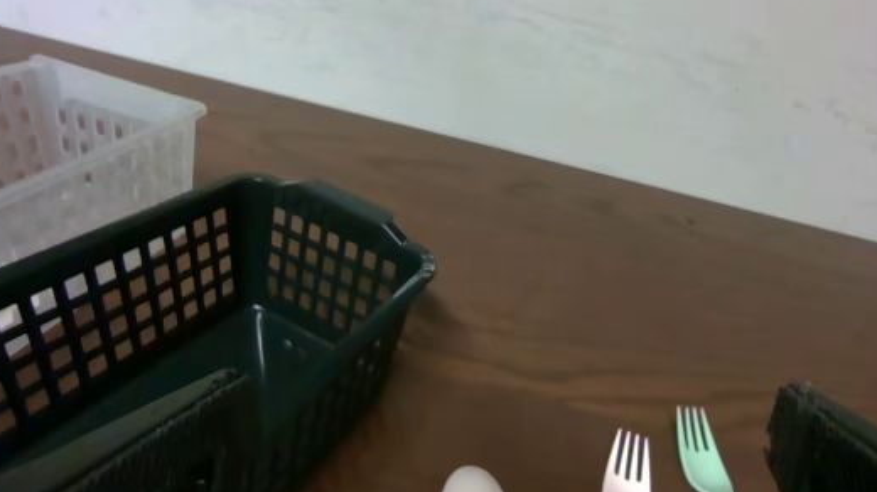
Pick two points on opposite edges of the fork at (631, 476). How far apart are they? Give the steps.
Actual size ≈ 2.4 cm
Opposite edges: (606, 476), (650, 476)
Size in pixels = 650 - 606 = 44 px
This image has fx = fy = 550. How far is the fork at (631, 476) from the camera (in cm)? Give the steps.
Depth = focal length * actual size / size in pixels = 550 * 2.4 / 44 = 30.0 cm
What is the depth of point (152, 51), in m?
0.58
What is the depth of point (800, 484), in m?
0.09
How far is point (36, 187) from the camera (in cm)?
25.1
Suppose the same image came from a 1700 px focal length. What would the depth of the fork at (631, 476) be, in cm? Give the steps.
Depth = focal length * actual size / size in pixels = 1700 * 2.4 / 44 = 92.7 cm
